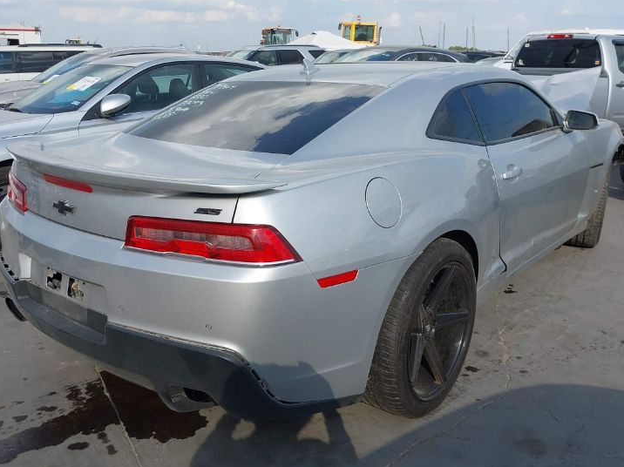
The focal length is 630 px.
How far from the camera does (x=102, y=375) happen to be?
325cm

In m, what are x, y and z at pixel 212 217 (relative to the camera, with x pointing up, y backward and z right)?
(0.05, -2.14, -0.34)

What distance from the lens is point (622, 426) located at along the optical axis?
9.40 ft

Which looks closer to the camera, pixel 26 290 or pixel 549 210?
pixel 26 290

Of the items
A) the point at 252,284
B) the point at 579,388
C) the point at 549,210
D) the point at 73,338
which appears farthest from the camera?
the point at 549,210

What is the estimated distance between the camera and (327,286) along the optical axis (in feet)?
7.35

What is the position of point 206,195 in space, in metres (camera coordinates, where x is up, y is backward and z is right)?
(0.13, -2.16, -0.36)

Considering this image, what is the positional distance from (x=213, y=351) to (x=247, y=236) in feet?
1.33

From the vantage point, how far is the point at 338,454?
265 cm

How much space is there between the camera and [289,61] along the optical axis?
15.1 metres

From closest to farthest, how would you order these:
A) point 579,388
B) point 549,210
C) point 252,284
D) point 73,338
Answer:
point 252,284 < point 73,338 < point 579,388 < point 549,210

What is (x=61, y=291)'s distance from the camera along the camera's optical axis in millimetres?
2543

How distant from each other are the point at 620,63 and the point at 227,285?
9.24m

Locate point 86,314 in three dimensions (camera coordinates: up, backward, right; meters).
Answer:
(-0.31, -2.44, -0.87)

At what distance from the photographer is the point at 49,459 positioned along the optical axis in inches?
102

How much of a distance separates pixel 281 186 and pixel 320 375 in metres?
0.71

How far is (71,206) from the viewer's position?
8.16ft

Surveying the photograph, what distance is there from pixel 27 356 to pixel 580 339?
123 inches

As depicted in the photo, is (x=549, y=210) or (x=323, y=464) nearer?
(x=323, y=464)

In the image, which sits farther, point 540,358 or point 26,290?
point 540,358

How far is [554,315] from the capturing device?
4.06 metres

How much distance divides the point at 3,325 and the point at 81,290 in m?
1.74

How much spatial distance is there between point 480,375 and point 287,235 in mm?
1658
